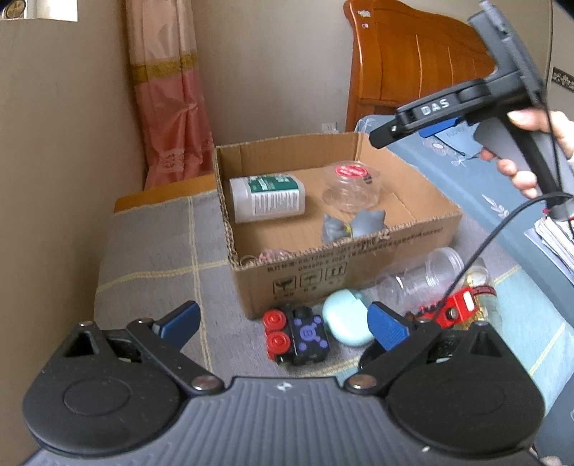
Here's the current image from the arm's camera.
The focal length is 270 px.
Tell me how far into the scene the grey checked cloth at <150, 258> sits, measured from the camera. Measure in centimeters.
Answer:
about 29.7 centimetres
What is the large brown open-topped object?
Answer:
It is an open cardboard box with several items inside.
Identify the one closer to the camera: the spot at pixel <367, 385> or the spot at pixel <192, 157>.
Answer:
the spot at pixel <367, 385>
ok so the spot at pixel <498, 132> and the spot at pixel <471, 137>, which one is further away from the camera in this shot
Answer:
the spot at pixel <471, 137>
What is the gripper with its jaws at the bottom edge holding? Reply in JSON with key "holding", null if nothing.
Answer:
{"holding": null}
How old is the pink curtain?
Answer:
I can't tell the curtain's age from the photo.
Identify whichever of the spot at pixel <417, 199> and the spot at pixel <469, 76> lies farther from the camera.
Answer:
the spot at pixel <469, 76>
